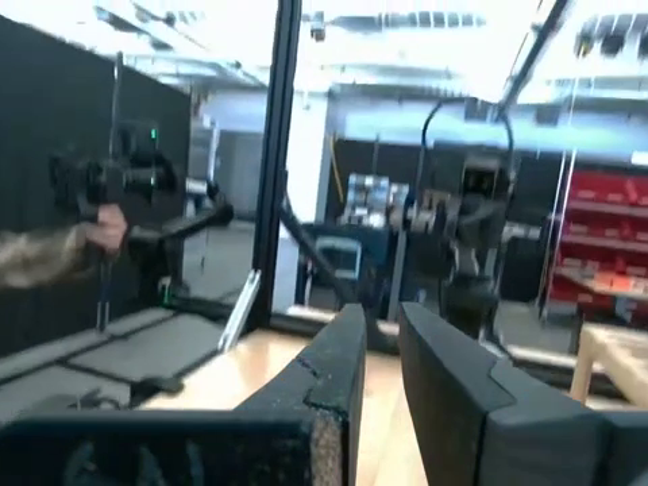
Input: Tell me by how much point (296, 281) is farther from the camera than point (471, 425). Answer in feet.
Output: 10.2 feet
Input: Estimate the camera's range to point (242, 114). Answer in feet.
Output: 14.6 feet
Input: Which one is more distant from the lens: point (209, 158) or point (68, 77)?
Output: point (209, 158)
Input: Checking: how far is point (602, 207) from my camera right now? Answer in feet.
Output: 11.7 feet
Input: Where along the depth axis is point (381, 386), counting from the camera? Answer in feet.
Output: 2.0 feet
